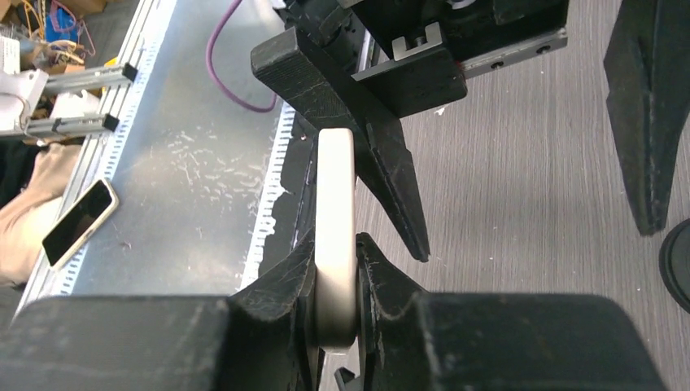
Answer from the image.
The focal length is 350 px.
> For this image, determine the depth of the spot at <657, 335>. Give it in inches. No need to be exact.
Maybe 12in.
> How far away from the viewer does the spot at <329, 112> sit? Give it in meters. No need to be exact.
It's roughly 0.14m from the lens.
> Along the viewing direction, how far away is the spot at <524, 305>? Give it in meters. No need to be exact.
Somewhere near 0.03m.
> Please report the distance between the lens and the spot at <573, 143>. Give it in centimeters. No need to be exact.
Its depth is about 39cm.
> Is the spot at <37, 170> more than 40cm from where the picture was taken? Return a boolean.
true
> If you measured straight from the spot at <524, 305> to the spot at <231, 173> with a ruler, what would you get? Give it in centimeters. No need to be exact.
Around 55cm.
